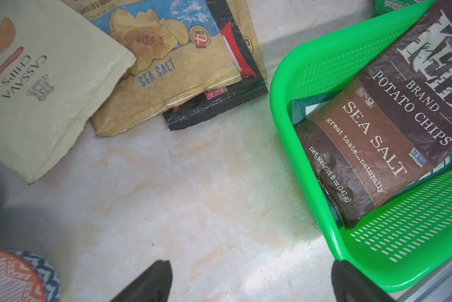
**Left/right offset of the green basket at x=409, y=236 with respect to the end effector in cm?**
20.4 to the right

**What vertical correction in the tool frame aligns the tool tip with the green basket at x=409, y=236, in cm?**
8.4 down

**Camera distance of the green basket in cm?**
21.8

